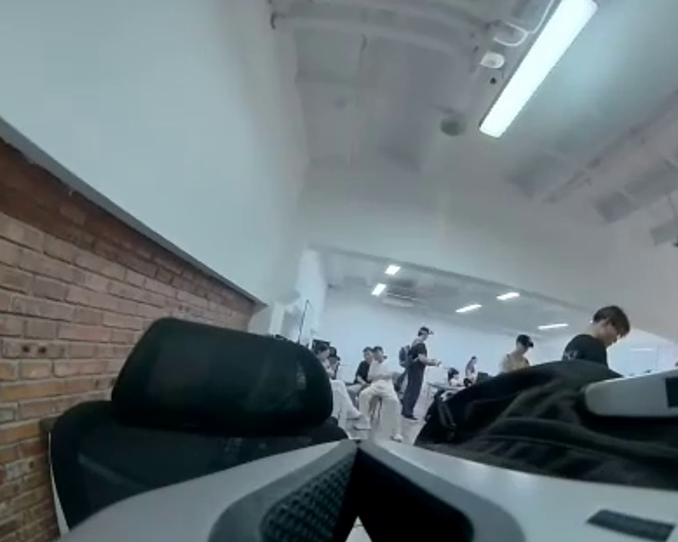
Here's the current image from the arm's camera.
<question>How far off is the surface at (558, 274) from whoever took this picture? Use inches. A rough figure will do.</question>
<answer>102 in</answer>
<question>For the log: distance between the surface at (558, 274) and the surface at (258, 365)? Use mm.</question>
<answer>3496 mm</answer>
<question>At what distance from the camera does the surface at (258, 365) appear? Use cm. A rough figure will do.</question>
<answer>42 cm</answer>
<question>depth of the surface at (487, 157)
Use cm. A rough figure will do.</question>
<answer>253 cm</answer>
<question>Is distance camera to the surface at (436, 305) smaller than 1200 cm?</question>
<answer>yes</answer>
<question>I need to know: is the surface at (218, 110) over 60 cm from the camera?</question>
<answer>yes</answer>
